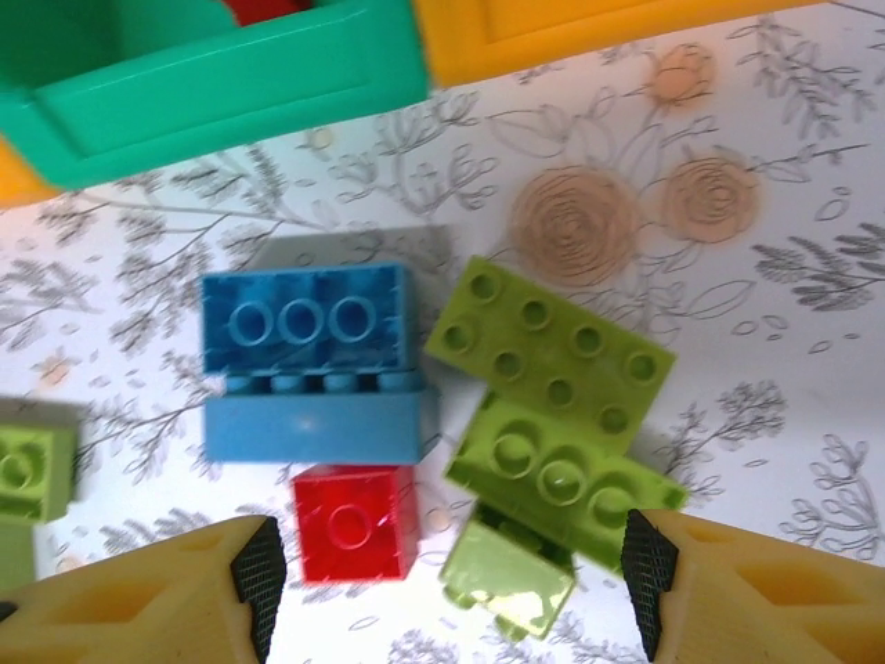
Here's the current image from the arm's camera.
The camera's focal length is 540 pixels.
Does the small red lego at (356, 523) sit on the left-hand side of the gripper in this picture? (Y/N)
Y

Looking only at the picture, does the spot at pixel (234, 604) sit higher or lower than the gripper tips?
lower

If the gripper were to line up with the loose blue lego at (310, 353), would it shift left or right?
left

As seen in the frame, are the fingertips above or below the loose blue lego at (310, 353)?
below

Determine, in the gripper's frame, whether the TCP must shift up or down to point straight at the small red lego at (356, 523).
down

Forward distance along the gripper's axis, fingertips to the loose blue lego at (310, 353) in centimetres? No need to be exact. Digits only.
8

